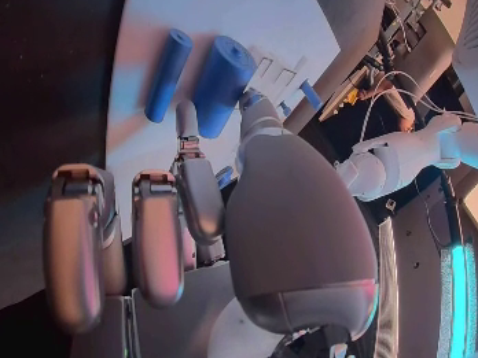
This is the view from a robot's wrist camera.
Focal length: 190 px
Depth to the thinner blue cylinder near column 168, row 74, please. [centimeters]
9.5 centimeters
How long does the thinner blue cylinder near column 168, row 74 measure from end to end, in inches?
1.9 inches
